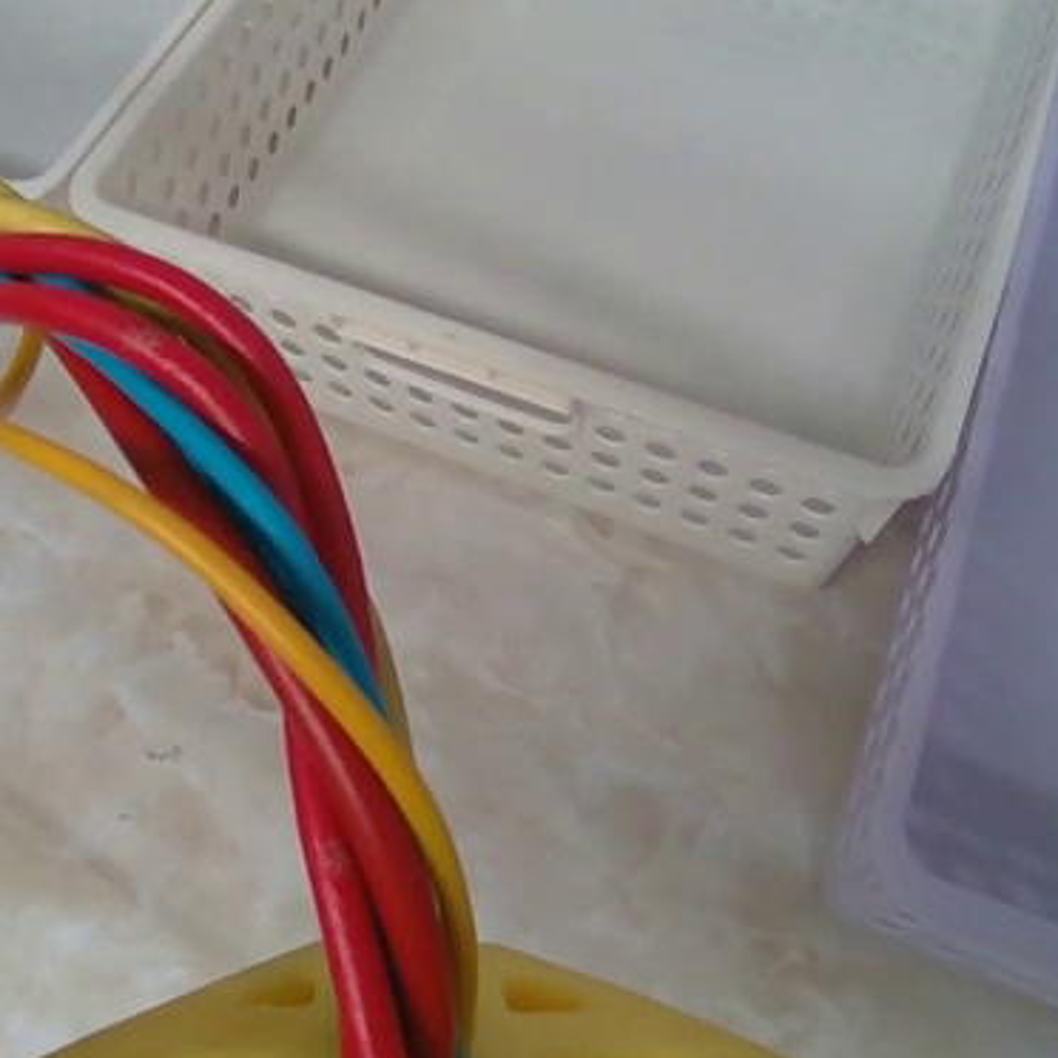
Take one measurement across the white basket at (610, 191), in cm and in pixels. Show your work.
Real span ≈ 25.0 cm
Opposite edges: (209, 14), (1008, 249)
Span in the image = √((1008 - 209)² + (249 - 14)²) = 833 px
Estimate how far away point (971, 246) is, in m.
0.331
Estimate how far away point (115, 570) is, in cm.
36.0
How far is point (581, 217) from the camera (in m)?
0.415
